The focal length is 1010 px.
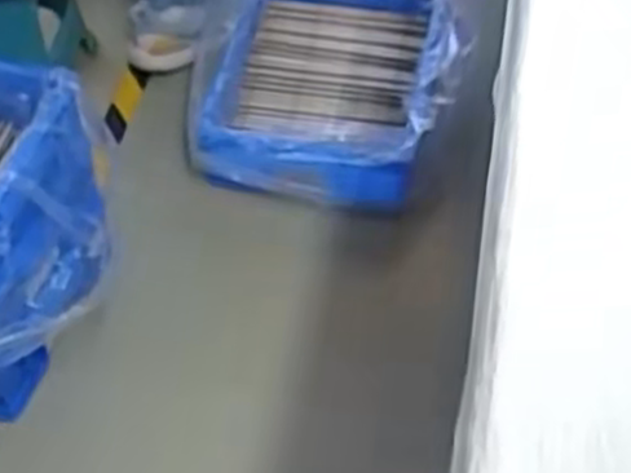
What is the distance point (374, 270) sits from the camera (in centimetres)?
142.1

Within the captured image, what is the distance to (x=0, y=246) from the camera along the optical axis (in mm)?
1020

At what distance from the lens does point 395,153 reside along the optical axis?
50.80 inches

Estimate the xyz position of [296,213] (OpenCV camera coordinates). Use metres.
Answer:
(-0.028, -0.033, 1.438)

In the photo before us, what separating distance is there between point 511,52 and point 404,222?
0.880 meters

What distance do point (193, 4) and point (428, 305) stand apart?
54.5 centimetres

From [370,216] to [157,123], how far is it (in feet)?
1.228

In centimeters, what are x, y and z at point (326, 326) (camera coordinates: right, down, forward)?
(1.4, 12.7, 144.3)

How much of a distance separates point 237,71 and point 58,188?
41.8 centimetres

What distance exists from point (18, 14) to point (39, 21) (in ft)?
0.266

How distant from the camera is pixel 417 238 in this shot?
54.88 inches

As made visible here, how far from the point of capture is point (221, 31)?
1.495m

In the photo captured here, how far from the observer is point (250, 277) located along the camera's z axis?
1487mm

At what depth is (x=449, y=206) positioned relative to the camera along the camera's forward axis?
137.7 centimetres

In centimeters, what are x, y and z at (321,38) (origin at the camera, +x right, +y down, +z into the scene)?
(0.7, -29.8, 150.7)

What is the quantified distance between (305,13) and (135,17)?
0.255 metres

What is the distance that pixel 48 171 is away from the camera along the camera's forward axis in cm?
111.4

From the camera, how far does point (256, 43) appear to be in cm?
149.3
